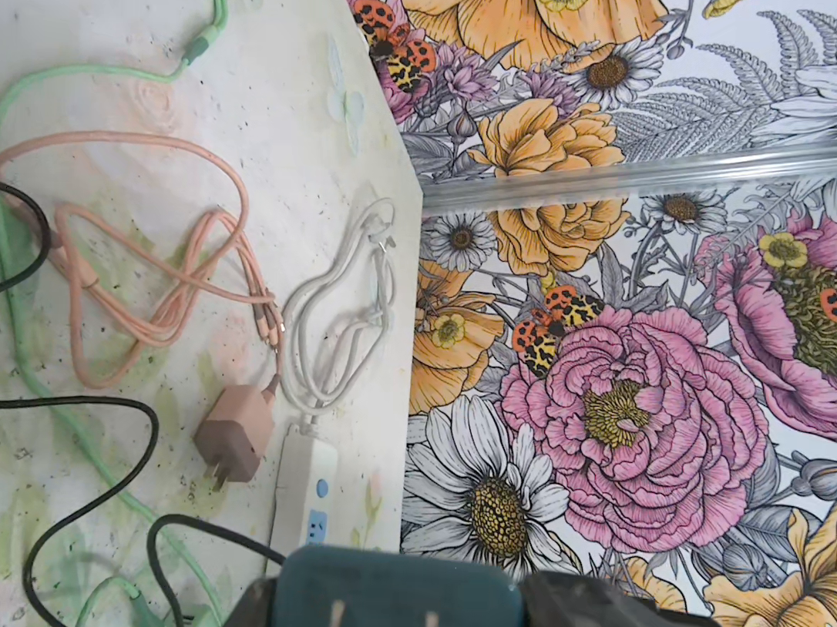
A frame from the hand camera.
Which side edge of the image is the pink charger not nearer to than the plug, left or right?
Answer: Right.
Which way should a wrist camera swing, right or left, to re-center its view from the pink charger to the plug?
Answer: Right.
If the gripper pushed the white power strip sideways away from itself, which way would the white power strip slide, right or left, from the camera's view?
Answer: Left.
Would the lens need a longer focus distance for the plug than for the white power strip?
Answer: No.
Sweeping left in the camera image, does the gripper travel away from or toward the white power strip?
Answer: Toward.
Relative to the pink charger, does the plug belong to the background or the foreground of the shot?
Answer: The foreground.
